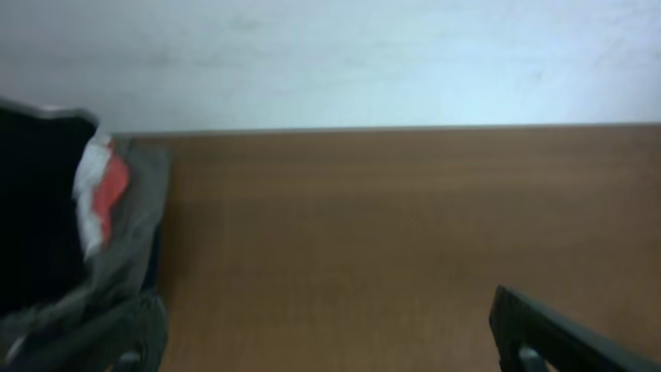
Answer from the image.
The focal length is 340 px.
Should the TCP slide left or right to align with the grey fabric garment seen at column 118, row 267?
left
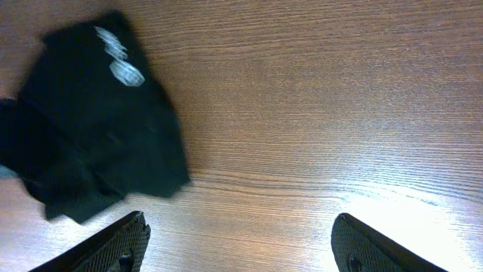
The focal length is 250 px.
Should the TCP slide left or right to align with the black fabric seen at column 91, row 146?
left
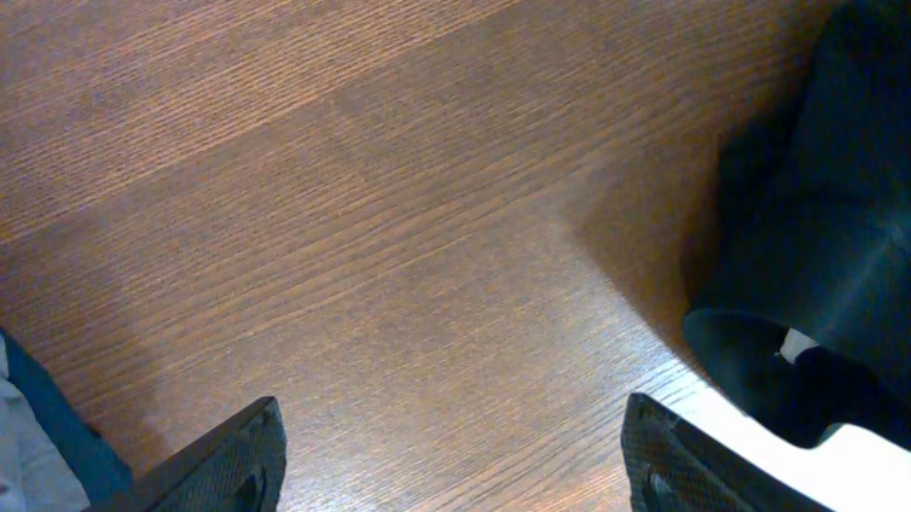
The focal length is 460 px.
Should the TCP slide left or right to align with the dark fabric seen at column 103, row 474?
left
